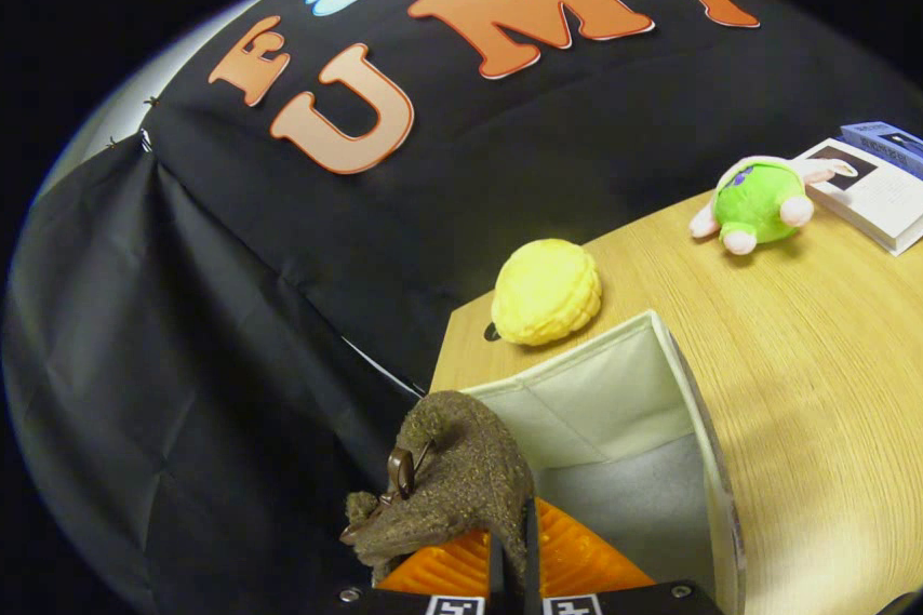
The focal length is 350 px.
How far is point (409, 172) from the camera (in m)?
0.587
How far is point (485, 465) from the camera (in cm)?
14.1
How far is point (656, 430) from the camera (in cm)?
25.6
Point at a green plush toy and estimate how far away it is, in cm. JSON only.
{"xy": [758, 208], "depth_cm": 29.0}
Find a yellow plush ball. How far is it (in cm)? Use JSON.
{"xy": [546, 302], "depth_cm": 41.3}
